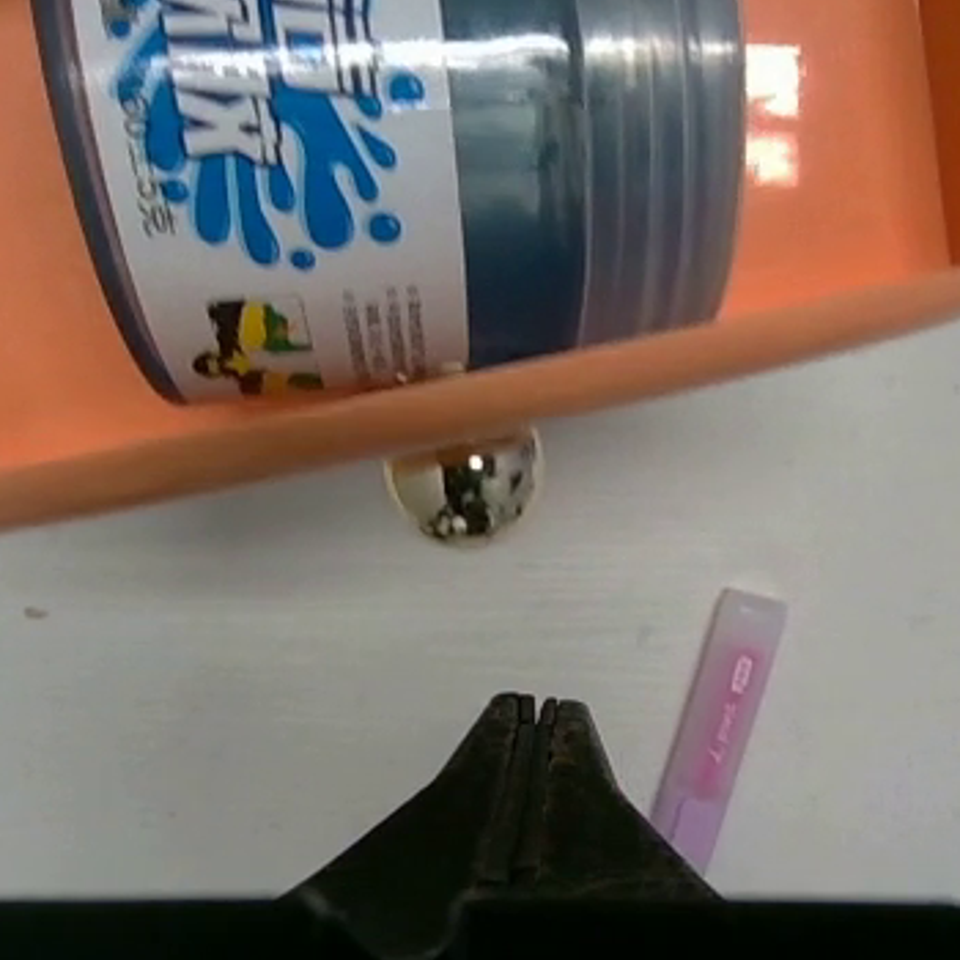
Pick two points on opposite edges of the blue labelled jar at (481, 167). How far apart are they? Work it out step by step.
Physical size ≈ 7.4 cm
Opposite edges: (69, 167), (741, 167)
Size in pixels = 741 − 69 = 672 px
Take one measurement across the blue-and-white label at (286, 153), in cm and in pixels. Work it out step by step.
Physical size ≈ 3.6 cm
Opposite edges: (98, 171), (450, 138)
Size in pixels = √((450 − 98)² + (171 − 138)²) = 354 px
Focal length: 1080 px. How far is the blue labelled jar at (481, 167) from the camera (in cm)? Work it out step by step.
Distance from the camera = focal length × physical size / size in pixels = 1080 × 7.4 / 672 = 11.9 cm
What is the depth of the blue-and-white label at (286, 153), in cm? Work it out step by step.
Distance from the camera = focal length × physical size / size in pixels = 1080 × 3.6 / 354 = 11.0 cm
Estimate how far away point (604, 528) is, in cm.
36.8
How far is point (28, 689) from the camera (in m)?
0.35
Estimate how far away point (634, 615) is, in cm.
37.7
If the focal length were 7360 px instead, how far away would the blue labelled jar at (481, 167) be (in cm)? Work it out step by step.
Distance from the camera = focal length × physical size / size in pixels = 7360 × 7.4 / 672 = 81.0 cm
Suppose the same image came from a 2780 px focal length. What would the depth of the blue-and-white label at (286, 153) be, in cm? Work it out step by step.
Distance from the camera = focal length × physical size / size in pixels = 2780 × 3.6 / 354 = 28.3 cm
